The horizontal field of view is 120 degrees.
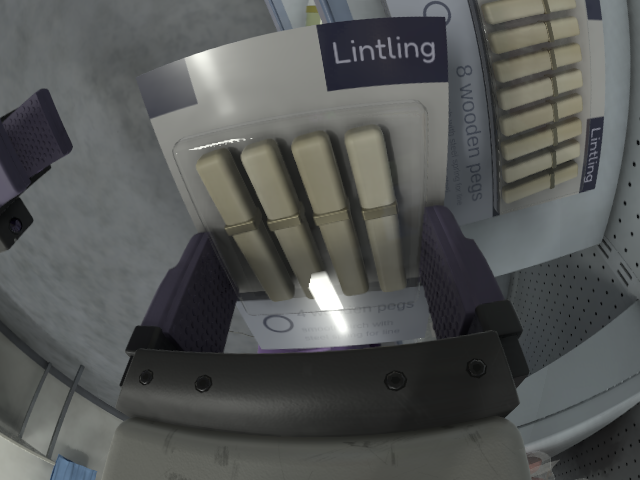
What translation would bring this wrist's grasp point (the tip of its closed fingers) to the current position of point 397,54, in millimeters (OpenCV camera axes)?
(24, -64, -49)

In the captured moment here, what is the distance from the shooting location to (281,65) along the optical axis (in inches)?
3.37

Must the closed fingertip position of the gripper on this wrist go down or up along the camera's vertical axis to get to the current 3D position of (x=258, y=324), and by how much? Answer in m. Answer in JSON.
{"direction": "down", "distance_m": 0.044}

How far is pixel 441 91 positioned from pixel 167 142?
0.329 ft

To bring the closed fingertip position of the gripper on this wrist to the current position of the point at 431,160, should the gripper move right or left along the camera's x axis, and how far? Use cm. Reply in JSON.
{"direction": "right", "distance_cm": 4.1}

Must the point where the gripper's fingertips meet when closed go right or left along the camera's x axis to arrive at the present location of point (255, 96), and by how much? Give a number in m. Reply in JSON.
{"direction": "left", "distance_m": 0.022}

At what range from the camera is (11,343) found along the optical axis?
1.503m

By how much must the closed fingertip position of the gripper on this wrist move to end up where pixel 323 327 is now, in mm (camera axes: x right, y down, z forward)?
(2, 45, 42)

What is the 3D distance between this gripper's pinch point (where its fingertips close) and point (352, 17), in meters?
0.160

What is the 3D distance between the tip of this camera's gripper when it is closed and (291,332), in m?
0.070

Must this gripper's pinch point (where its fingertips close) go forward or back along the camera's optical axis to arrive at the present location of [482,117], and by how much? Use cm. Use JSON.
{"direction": "forward", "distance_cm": 5.0}

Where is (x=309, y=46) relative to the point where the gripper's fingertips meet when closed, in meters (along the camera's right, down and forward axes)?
(-0.004, -0.066, -0.050)

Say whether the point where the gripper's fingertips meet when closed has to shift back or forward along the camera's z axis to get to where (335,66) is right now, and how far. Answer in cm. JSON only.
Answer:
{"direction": "back", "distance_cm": 4.6}

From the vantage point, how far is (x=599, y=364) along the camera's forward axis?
7.62 inches

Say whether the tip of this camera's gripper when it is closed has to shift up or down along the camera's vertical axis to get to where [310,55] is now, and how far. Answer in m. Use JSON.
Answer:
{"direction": "up", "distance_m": 0.063}

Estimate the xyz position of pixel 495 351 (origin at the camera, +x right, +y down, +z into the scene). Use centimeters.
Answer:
(3.9, 2.5, 5.7)

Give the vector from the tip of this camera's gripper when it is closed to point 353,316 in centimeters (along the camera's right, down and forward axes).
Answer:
(1.8, 3.7, 3.4)

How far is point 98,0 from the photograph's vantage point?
39.5cm

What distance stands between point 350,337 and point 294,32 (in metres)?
0.161

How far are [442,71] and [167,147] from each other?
0.102 m
